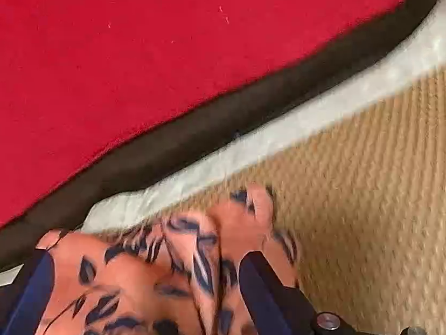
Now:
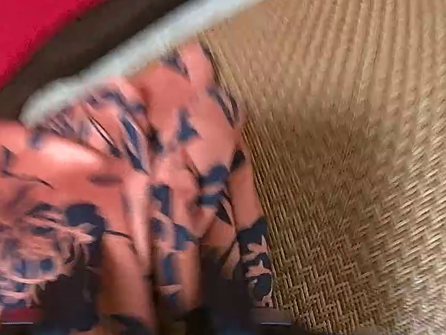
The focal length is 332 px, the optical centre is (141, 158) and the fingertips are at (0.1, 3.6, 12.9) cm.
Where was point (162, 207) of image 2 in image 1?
[222, 327]
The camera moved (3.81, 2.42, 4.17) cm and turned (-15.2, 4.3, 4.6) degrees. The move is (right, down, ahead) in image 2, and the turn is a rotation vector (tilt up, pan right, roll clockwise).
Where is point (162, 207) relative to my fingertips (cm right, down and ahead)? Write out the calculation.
Match in image 1: (222, 327)
Lens distortion: too large to triangulate
Depth by eye ≈ 12.4 cm
Right of the camera = (x − centre x) × depth / focal length = (162 − 141) × 12.4 / 332 = 0.8 cm
Down from the camera = (y − centre y) × depth / focal length = (207 − 158) × 12.4 / 332 = 1.8 cm
From the fingertips = (right, down, depth) − fingertips = (0.8, 1.8, 12.4) − (0.1, 3.6, 12.9) = (0.7, -1.8, -0.5) cm
Between the fingers? no
